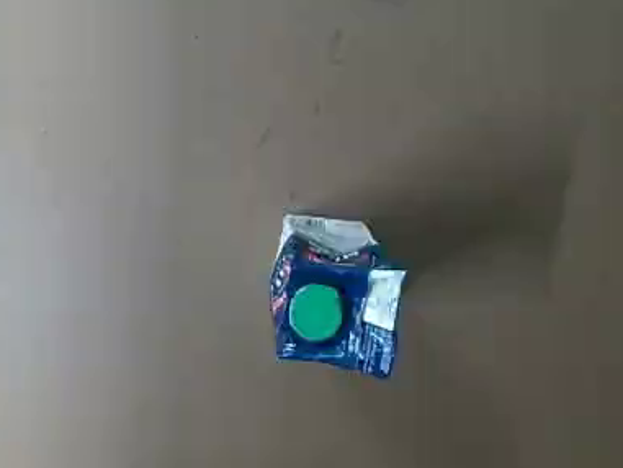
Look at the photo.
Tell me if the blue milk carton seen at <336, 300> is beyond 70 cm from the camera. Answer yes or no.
no
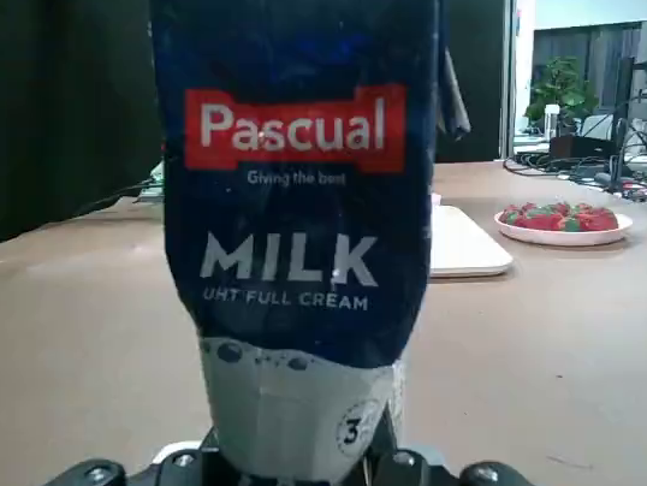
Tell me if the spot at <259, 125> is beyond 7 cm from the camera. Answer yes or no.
yes
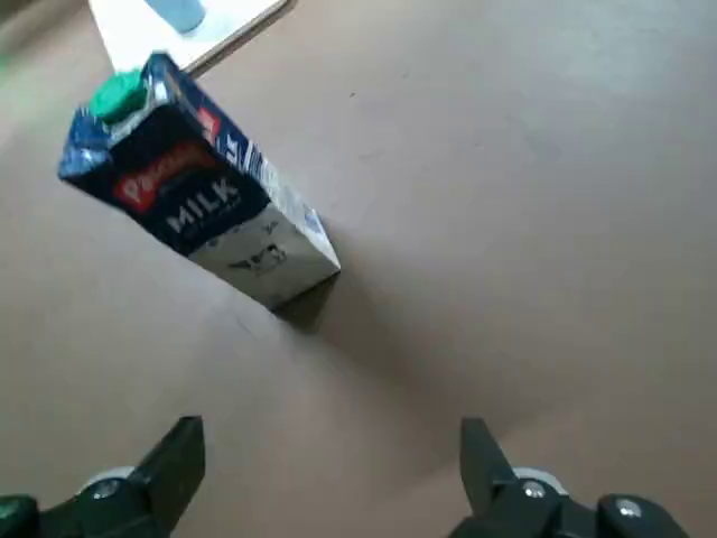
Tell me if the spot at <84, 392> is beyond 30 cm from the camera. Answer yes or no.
yes
